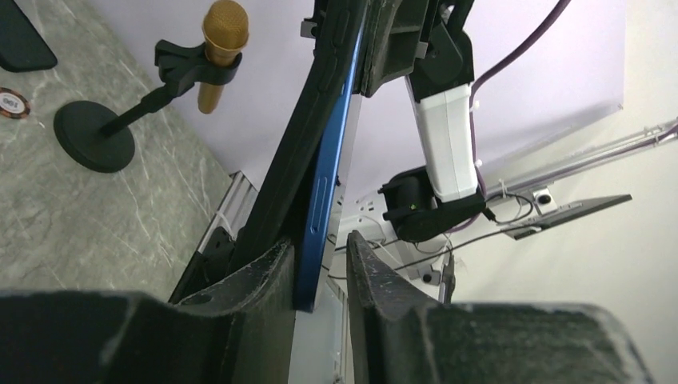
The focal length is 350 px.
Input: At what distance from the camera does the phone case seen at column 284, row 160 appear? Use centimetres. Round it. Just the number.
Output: 12
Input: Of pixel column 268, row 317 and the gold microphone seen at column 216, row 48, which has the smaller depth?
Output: pixel column 268, row 317
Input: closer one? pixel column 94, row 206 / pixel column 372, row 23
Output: pixel column 372, row 23
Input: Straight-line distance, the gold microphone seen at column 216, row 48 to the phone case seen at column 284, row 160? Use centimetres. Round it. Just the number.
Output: 32
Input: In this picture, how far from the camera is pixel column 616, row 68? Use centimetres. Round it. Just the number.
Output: 74
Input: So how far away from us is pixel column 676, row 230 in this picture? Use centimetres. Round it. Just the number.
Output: 110
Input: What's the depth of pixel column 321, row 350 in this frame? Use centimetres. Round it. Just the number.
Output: 87
